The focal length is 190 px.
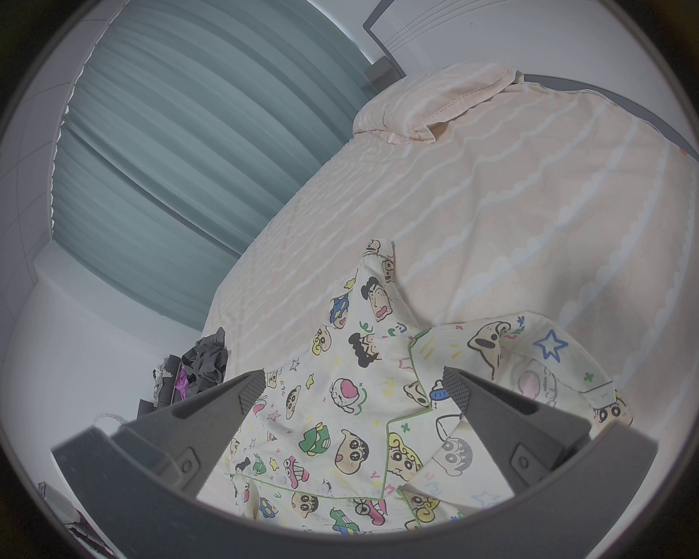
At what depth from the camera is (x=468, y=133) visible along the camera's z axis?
28.0cm

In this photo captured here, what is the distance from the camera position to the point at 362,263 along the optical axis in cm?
25.0

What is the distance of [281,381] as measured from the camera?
296 millimetres

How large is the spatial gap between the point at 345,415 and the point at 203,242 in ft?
5.840

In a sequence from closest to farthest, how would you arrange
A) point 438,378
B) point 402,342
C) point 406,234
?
1. point 438,378
2. point 402,342
3. point 406,234

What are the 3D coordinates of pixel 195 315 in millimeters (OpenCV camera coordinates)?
(-1882, 437, 1886)

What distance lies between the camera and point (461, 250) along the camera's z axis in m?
0.199

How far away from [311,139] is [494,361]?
4.705 ft

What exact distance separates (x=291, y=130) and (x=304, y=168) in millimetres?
276

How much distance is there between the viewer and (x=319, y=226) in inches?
20.23

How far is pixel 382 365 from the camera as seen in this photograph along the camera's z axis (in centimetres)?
19.6

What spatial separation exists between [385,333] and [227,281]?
4.334ft

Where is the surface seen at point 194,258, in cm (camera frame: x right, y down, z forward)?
(-142.8, -19.9, 142.7)

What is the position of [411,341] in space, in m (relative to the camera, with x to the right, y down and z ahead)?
(0.055, 0.055, 0.158)

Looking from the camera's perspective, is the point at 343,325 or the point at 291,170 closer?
the point at 343,325

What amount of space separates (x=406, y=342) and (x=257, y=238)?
3.850ft

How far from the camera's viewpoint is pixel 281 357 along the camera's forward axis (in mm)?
339

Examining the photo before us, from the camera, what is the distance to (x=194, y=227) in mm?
1251

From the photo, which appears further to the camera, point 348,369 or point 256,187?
point 256,187

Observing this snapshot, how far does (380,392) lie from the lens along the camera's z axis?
18.1 cm

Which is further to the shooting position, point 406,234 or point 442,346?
point 406,234

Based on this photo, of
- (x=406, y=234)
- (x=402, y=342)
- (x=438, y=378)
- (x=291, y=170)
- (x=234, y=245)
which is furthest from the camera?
(x=234, y=245)

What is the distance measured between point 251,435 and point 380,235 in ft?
1.482
